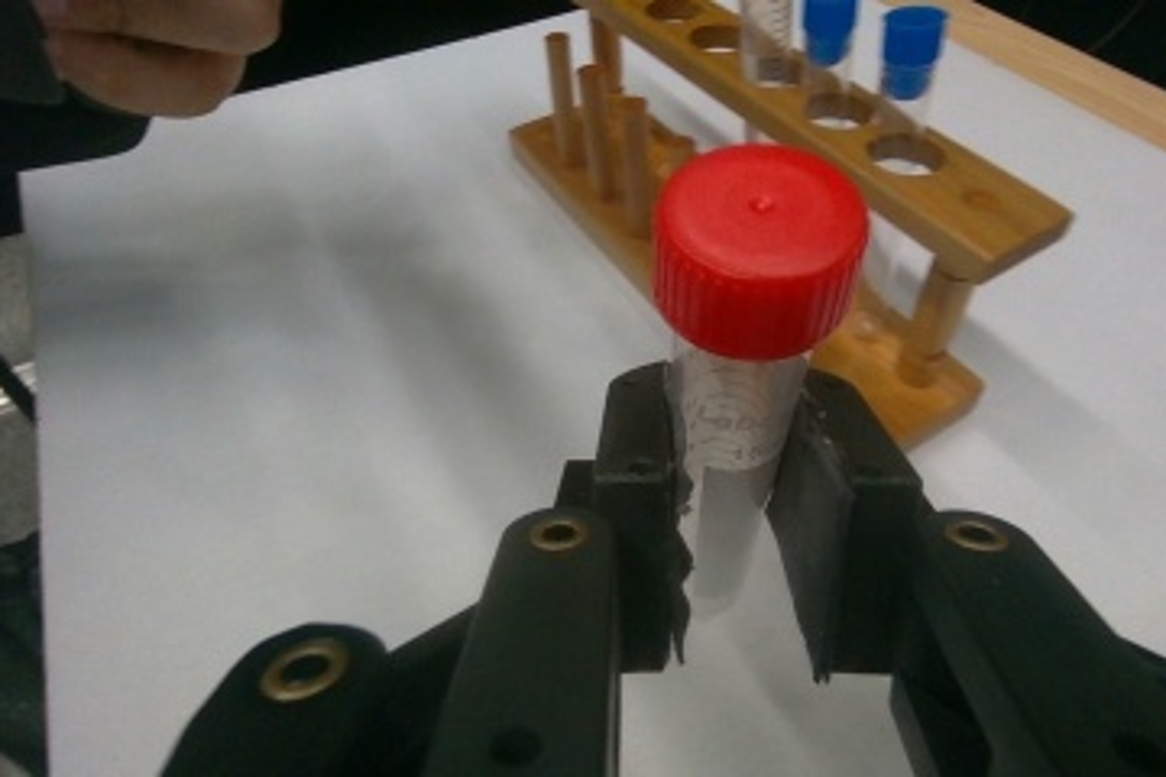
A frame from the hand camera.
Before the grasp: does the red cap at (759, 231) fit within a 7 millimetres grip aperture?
No.
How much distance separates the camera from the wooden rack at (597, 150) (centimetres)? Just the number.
28.9
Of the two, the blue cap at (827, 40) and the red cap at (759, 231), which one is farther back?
blue cap
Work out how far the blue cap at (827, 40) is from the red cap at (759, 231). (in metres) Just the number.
0.170
